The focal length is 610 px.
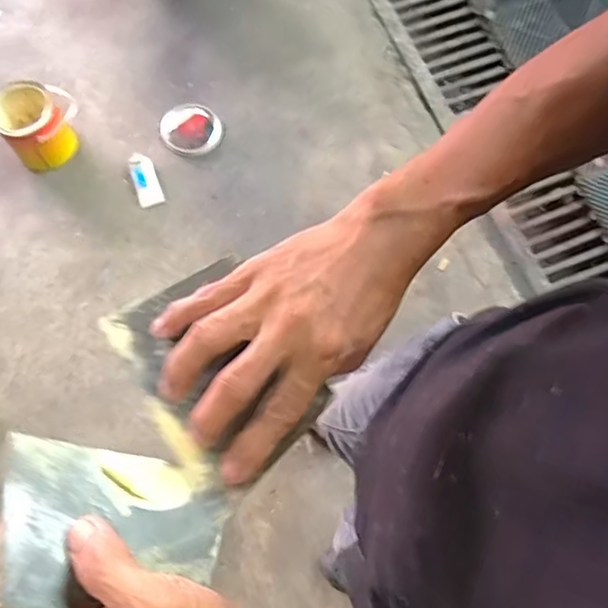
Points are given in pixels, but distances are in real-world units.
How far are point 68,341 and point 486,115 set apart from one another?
4.175 feet

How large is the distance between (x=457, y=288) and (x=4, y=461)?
1131 millimetres

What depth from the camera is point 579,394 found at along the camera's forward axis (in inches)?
11.23

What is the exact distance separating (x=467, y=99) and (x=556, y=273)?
21.71 inches

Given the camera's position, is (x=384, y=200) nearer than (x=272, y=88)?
Yes

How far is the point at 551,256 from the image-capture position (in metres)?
1.577

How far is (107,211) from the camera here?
1575 mm

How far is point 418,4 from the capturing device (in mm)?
1801

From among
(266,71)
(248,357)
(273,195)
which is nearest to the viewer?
(248,357)

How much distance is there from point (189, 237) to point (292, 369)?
1.169m

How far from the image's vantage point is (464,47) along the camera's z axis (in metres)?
1.758

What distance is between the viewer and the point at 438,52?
175.9 centimetres

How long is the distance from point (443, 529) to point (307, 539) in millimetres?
1056

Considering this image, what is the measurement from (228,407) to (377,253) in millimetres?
122

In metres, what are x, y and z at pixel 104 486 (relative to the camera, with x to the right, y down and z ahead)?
(-0.109, 0.100, 0.336)

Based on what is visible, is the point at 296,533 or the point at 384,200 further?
the point at 296,533

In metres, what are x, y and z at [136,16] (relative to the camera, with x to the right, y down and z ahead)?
(-0.480, -0.823, 1.755)

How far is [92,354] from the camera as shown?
1449mm

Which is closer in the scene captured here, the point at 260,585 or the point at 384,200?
the point at 384,200

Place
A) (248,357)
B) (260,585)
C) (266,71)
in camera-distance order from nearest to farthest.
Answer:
1. (248,357)
2. (260,585)
3. (266,71)

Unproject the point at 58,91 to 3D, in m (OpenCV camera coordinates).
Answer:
(-0.608, -0.527, 1.520)

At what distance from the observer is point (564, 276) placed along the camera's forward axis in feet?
5.121

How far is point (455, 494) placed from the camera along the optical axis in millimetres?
350
